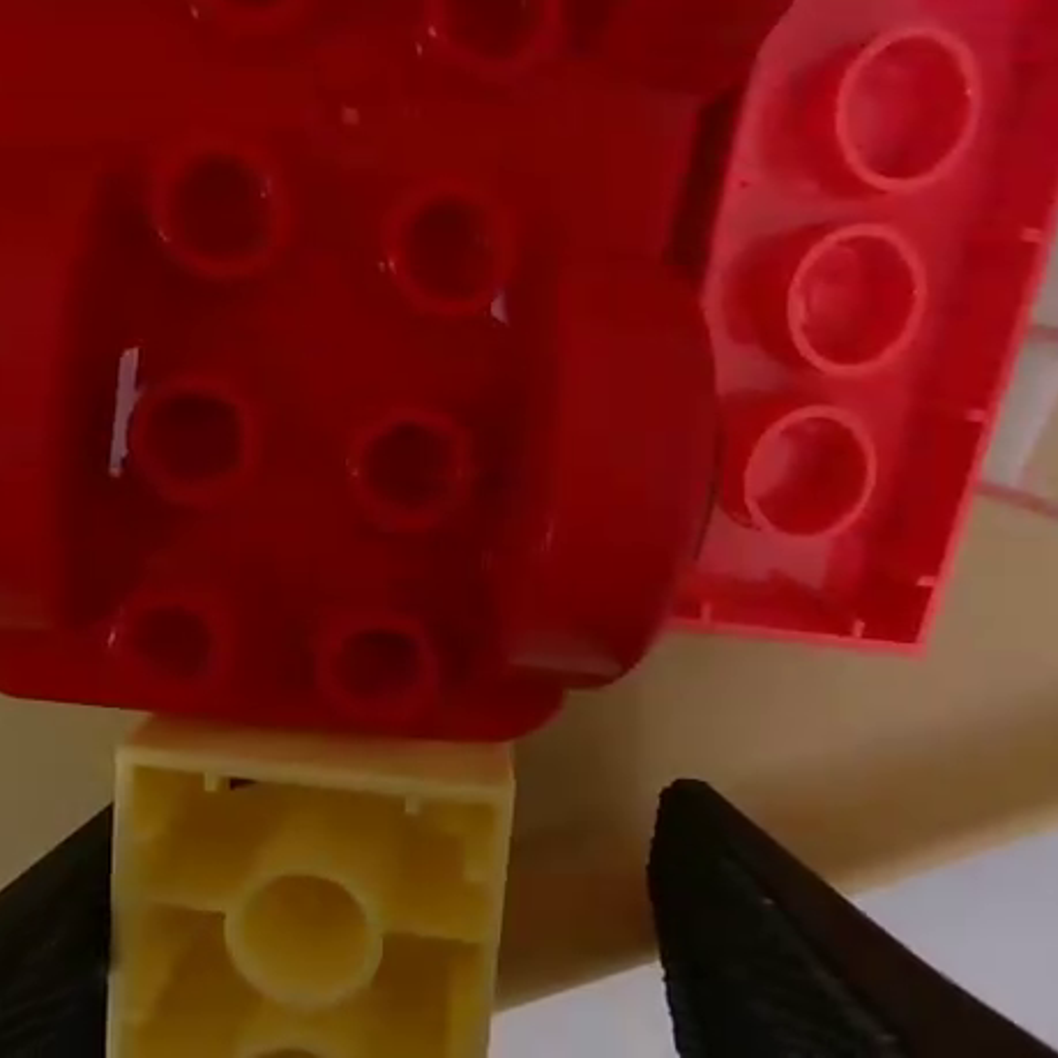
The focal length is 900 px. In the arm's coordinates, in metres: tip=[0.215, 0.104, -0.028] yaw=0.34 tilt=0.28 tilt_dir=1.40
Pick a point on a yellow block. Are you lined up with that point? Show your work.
Yellow block: at (300, 932)
Where the gripper would land: (411, 840)
Gap right in the picture ≈ -0.012 m
Gap up in the picture ≈ 0.007 m (measured parallel to the ground, though from here the point appears below the landing spot)
Picture right, in the arm's axes = (cos(yaw), sin(yaw)) = (cos(0.34), sin(0.34)) = (0.943, 0.333)
Picture up, in the arm's axes = (-sin(yaw), cos(yaw)) = (-0.333, 0.943)
Move = gap right · picture right + gap up · picture up = -0.012 · (0.943, 0.333) + 0.007 · (-0.333, 0.943) = (-0.014, 0.003) m
Goal = tip + move = (0.215, 0.104) + (-0.014, 0.003) = (0.201, 0.107) m
Distance to move = √((-0.014)² + 0.003²) = 0.014 m
Lined up (within 0.02 m)? 0.014 < 0.02, so yes
